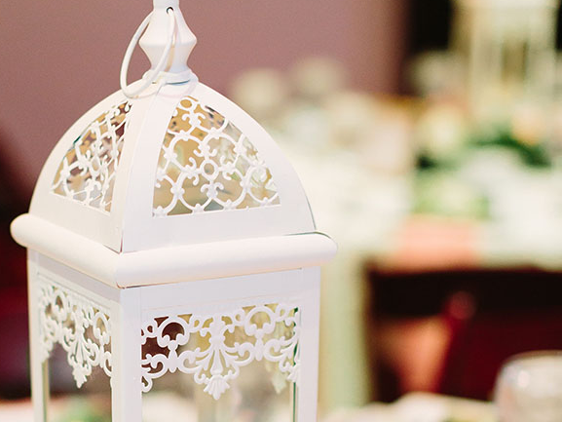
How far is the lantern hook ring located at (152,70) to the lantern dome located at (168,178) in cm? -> around 6.0 cm
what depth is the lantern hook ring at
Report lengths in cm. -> around 91.6 cm
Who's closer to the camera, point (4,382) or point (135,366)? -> point (135,366)
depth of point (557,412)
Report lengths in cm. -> around 120.2 cm
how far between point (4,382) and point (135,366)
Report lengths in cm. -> around 112.8 cm
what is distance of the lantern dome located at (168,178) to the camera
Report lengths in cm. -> around 90.4 cm
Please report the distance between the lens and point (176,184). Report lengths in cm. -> around 89.9 cm
